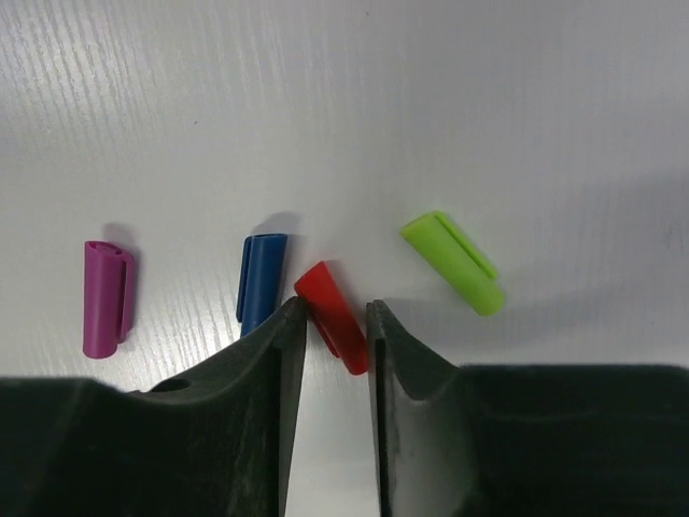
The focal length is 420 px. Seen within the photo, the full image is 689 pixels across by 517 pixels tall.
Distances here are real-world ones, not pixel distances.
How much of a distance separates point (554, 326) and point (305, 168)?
0.10m

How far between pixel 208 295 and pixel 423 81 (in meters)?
0.10

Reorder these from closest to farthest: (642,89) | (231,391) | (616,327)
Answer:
(231,391)
(642,89)
(616,327)

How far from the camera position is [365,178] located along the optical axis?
5.47 inches

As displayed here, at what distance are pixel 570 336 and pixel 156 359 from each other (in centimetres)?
15.2

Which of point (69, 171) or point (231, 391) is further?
point (69, 171)

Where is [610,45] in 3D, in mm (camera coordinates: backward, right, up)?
(-126, 78, 63)

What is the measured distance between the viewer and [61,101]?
13.5cm

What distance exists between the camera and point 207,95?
0.13 m

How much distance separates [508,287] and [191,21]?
0.439 feet

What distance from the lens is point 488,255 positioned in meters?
0.14

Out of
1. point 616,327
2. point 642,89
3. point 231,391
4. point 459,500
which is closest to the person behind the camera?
point 459,500

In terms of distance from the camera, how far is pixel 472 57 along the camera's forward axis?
0.421 feet

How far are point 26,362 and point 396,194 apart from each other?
0.503 ft

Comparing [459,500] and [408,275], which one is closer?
[459,500]

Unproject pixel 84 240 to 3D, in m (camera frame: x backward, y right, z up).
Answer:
(-0.147, -0.094, 0.005)

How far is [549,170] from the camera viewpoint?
137 mm

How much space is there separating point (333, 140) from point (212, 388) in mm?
88

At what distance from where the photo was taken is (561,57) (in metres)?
0.13

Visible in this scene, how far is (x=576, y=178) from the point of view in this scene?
13.7 cm

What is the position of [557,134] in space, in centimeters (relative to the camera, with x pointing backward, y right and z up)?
(-13.4, 6.5, 3.9)

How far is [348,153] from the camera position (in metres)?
0.14

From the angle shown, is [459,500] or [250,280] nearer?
[459,500]
